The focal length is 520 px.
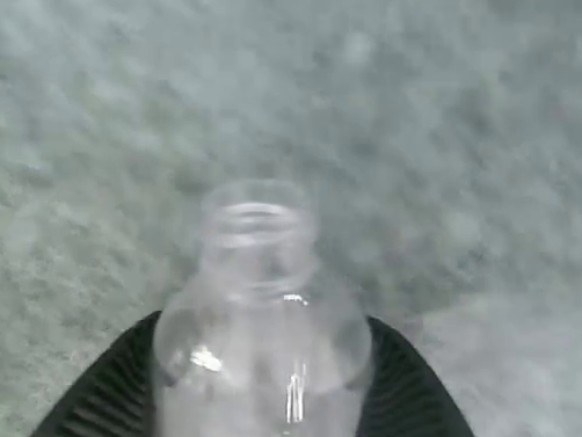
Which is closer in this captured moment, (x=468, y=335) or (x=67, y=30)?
(x=67, y=30)

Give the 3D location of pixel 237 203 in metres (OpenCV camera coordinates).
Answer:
(-0.011, -0.003, 0.104)

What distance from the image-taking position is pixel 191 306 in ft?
0.357

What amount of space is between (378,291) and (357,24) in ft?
0.178

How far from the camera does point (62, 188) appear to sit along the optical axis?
4.21 inches

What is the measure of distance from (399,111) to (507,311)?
52 mm

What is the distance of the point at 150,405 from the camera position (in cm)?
9.3

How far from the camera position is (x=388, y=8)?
0.092 m

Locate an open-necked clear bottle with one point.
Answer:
(256,306)

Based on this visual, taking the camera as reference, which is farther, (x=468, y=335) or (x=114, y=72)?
(x=468, y=335)

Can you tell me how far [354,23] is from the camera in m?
0.093

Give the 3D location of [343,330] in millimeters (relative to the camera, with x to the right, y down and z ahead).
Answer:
(11, 23, 107)

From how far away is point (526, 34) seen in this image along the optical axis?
9.2 centimetres

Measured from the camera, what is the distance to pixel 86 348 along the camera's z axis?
123 mm

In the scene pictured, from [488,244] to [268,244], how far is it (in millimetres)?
46

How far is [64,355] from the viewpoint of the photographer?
0.408 ft

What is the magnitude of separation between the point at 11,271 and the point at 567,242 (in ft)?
0.391
